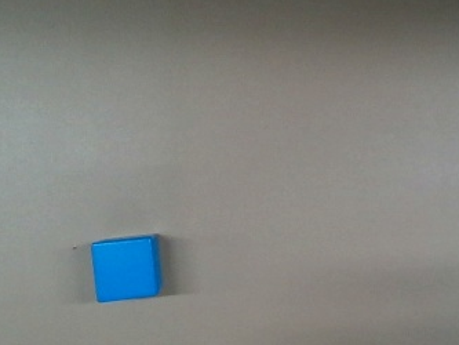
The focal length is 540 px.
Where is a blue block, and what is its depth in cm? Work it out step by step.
Position in the image: (127, 268)
Edges: (94, 272), (159, 265)
Span in pixels = √((159 − 94)² + (272 − 265)²) = 65 px
Physical span ≈ 5.2 cm
Distance from the camera = focal length × physical span ÷ span in pixels = 540 × 5.2 ÷ 65 = 43.2 cm
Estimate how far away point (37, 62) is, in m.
0.473
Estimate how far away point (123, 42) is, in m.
0.487
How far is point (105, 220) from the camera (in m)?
0.484
